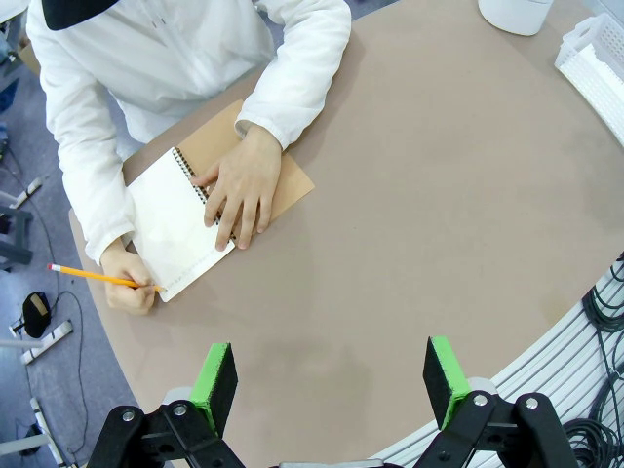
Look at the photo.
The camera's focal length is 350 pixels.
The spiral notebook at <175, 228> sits 50.9 cm from the camera.
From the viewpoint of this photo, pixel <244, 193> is 46.8 cm away.
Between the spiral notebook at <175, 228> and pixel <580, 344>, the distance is 74.2 cm.
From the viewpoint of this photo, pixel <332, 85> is 52.8 cm away.
